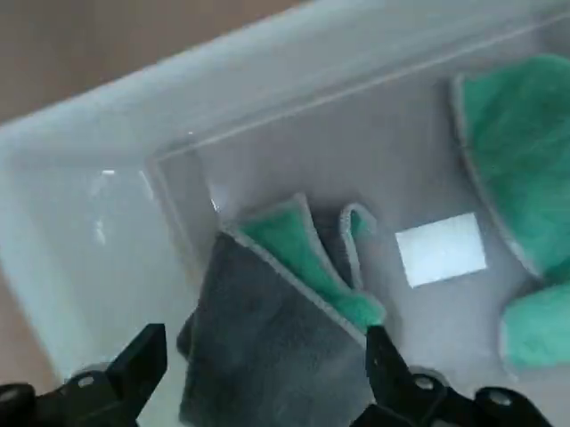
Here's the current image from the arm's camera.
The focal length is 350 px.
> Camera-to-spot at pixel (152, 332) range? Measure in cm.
12.9 centimetres
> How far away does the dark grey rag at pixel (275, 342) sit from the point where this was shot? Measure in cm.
16.7 centimetres
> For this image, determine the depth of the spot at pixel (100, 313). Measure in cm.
14.6 centimetres
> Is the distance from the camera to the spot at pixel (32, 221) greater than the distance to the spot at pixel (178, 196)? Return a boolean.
false
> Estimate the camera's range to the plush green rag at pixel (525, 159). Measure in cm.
18.6 centimetres
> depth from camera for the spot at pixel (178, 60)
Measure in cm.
10.0 centimetres
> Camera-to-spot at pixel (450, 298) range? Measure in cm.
21.6 centimetres
